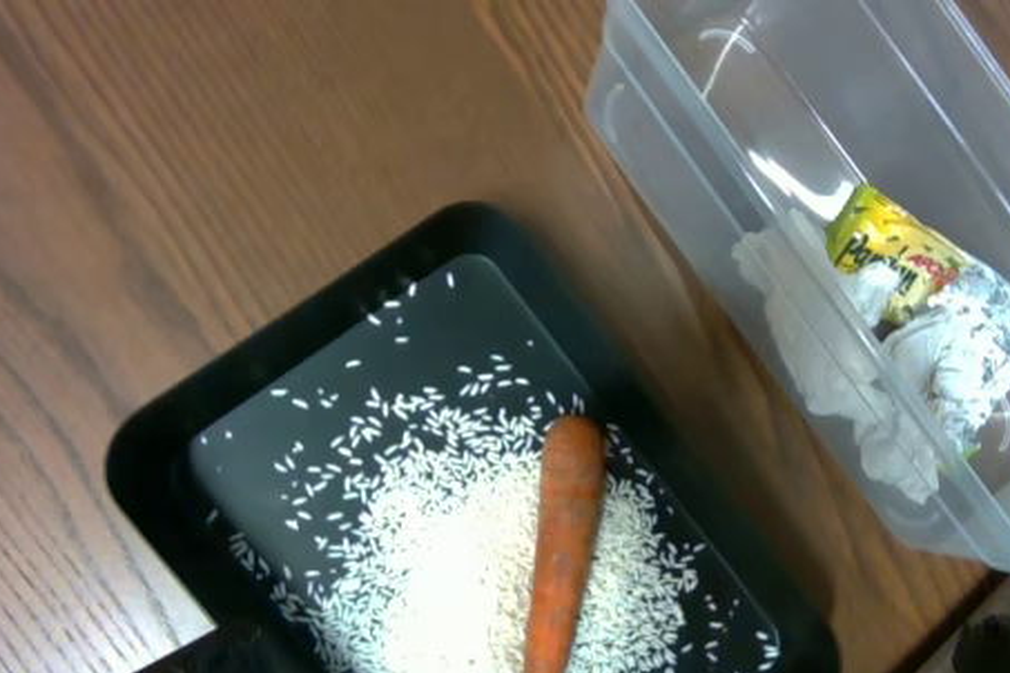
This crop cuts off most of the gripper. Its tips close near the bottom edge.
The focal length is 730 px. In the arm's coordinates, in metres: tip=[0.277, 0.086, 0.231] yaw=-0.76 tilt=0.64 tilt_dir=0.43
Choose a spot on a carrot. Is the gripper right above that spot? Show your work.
Carrot: pixel (574, 453)
Spot straight below the gripper: (466, 544)
Offset right in the picture ≈ 0.042 m
Offset up in the picture ≈ 0.040 m
Picture right, in the arm's axes = (cos(yaw), sin(yaw)) = (cos(-0.76), sin(-0.76)) = (0.725, -0.689)
Picture up, in the arm's axes = (-sin(yaw), cos(yaw)) = (0.689, 0.725)
Move = offset right × picture right + offset up × picture up = 0.042 × (0.725, -0.689) + 0.040 × (0.689, 0.725) = (0.058, 0.000) m
New position = tip + move = (0.277, 0.086) + (0.058, 0.000) = (0.335, 0.086) m
Length of the move = √(0.058² + 0.000²) = 0.058 m
Lined up (within 0.02 m)? 0.058 ≥ 0.02, so no
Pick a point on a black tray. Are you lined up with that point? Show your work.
Black tray: pixel (188, 471)
Spot straight below the gripper: (466, 544)
Offset right in the picture ≈ -0.115 m
Offset up in the picture ≈ 0.030 m
Picture right, in the arm's axes = (cos(yaw), sin(yaw)) = (cos(-0.76), sin(-0.76)) = (0.725, -0.689)
Picture up, in the arm's axes = (-sin(yaw), cos(yaw)) = (0.689, 0.725)
Move = offset right × picture right + offset up × picture up = -0.115 × (0.725, -0.689) + 0.030 × (0.689, 0.725) = (-0.063, 0.101) m
New position = tip + move = (0.277, 0.086) + (-0.063, 0.101) = (0.214, 0.187) m
Length of the move = √((-0.063)² + 0.101²) = 0.119 m
Lined up (within 0.02 m)? 0.119 ≥ 0.02, so no
